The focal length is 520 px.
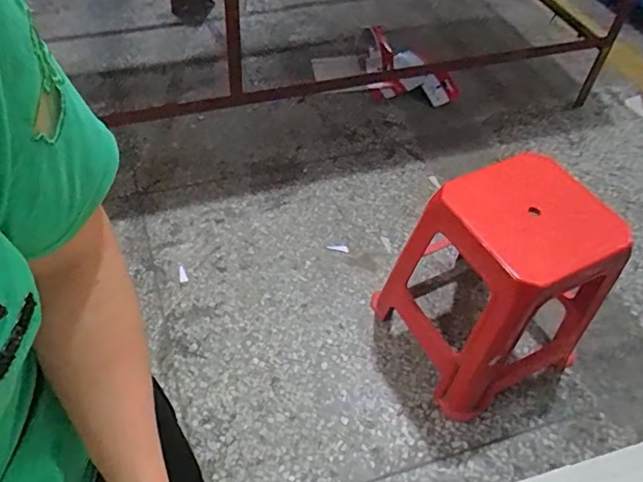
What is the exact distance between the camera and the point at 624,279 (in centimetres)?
152.4

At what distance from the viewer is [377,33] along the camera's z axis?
7.463ft

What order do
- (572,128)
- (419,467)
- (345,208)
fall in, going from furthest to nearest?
(572,128) > (345,208) > (419,467)

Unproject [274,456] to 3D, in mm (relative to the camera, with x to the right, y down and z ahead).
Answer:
(-109, 498, 1193)

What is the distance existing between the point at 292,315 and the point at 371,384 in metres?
0.282

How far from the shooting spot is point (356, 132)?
6.540 ft

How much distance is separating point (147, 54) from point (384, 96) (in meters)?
1.150

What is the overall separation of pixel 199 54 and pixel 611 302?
193.1 cm

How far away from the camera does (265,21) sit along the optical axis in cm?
266.0

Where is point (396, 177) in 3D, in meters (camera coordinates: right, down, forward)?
(0.256, -0.218, 1.810)

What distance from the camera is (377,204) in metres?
1.755

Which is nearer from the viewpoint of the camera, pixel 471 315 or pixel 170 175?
pixel 471 315

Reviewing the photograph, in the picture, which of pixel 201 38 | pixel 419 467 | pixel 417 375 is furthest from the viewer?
pixel 201 38

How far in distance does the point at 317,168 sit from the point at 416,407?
91.0 cm

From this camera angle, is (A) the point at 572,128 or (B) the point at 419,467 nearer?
(B) the point at 419,467

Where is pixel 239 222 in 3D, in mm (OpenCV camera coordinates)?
(-262, -59, 1629)

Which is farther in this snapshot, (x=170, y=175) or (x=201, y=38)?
(x=201, y=38)

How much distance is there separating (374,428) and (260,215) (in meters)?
0.750

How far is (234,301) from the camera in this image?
4.769 feet

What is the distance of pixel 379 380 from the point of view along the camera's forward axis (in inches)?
52.20

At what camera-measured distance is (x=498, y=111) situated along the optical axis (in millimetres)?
2011

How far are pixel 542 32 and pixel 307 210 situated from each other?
4.412 feet

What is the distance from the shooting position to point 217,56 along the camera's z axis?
232.0cm
